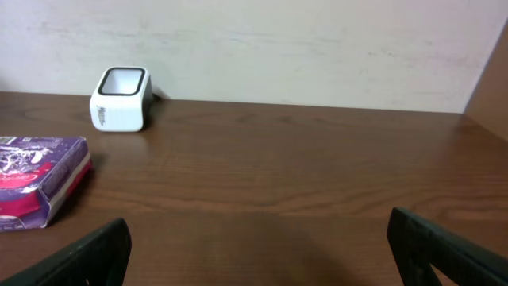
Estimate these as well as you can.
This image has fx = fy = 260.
**how far from the packet located at [36, 179] are the gripper tips right now**
11.3 inches from the fingertips.

**Left or right: which way must the jaws travel to line up with the scanner located at [121, 98]?**
Left, I think.

**How far to go forward till I'm level with the scanner located at [121, 98]?**
14.2 inches more.

